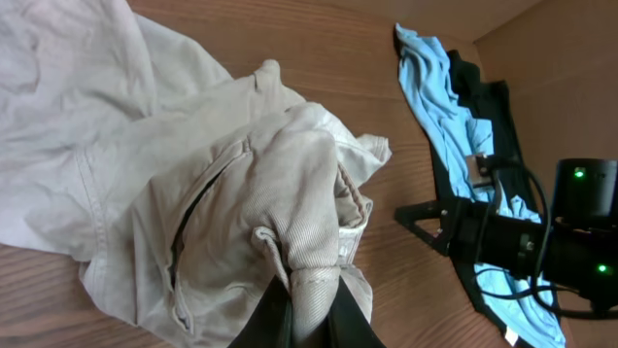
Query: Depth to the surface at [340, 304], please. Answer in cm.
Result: 7.0 cm.
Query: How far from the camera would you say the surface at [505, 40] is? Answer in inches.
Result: 29.5 in.
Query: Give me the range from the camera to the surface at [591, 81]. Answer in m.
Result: 0.633 m.
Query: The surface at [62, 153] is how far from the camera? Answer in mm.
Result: 281 mm.
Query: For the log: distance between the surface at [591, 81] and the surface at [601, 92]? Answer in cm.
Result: 3.1 cm.
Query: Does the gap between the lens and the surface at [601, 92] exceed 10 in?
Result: Yes.
